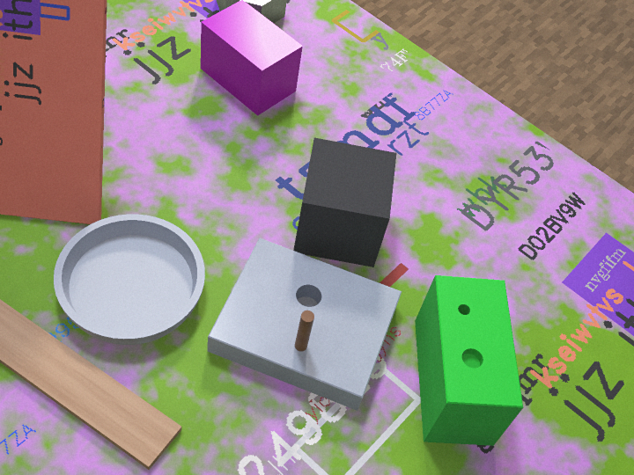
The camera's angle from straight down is 36°.
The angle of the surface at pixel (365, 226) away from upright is 0°.
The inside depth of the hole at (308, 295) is 1.1 centimetres.
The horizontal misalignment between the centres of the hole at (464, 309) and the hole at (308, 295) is 6.7 centimetres.
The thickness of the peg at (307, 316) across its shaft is 0.6 centimetres.
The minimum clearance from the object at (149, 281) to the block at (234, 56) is 9.6 centimetres.
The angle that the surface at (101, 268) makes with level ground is 0°.
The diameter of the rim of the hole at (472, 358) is 0.9 centimetres.
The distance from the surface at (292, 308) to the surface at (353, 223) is 4.9 centimetres.
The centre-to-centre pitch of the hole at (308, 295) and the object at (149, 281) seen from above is 8.3 centimetres.
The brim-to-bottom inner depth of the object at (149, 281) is 0.9 centimetres.
